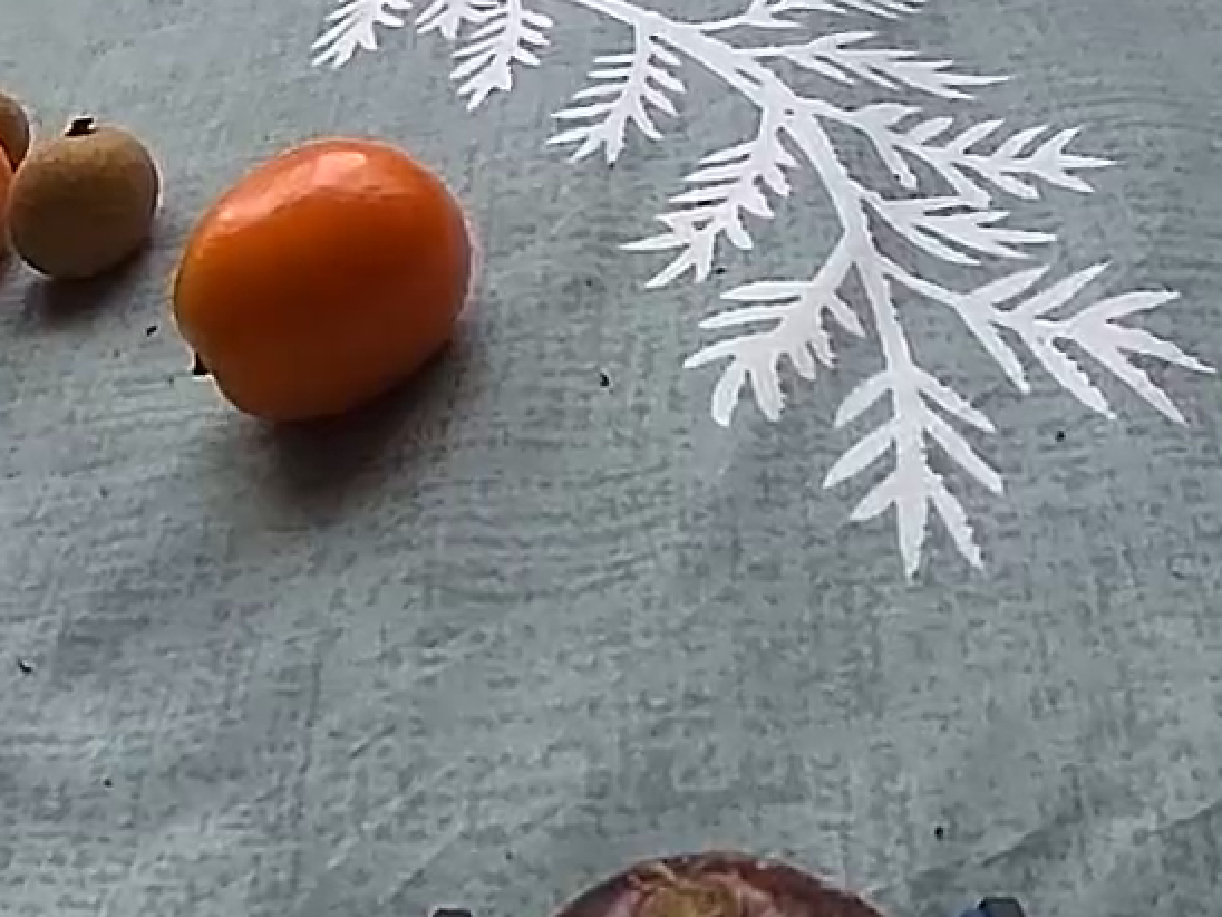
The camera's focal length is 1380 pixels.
How wide is the big orange at (322, 284) from the gripper's point of view (cm)? Use a full sentence. -> For the big orange at (322, 284), the width is 4.0 cm.
In the actual world, the small brown fruit at (88, 192) is how far from the big orange at (322, 284) (cm)? Use a full sentence. -> Between the small brown fruit at (88, 192) and the big orange at (322, 284), the distance is 7.6 cm.
Could you estimate how far the big orange at (322, 284) is from the camera (cm)? Use a full sentence. -> The camera is separated from the big orange at (322, 284) by 16.9 cm.
I want to know how far the small brown fruit at (88, 192) is from the camera. Give it in cm. Use a full sentence. -> Relative to the camera, the small brown fruit at (88, 192) sits at a depth of 21.1 cm.
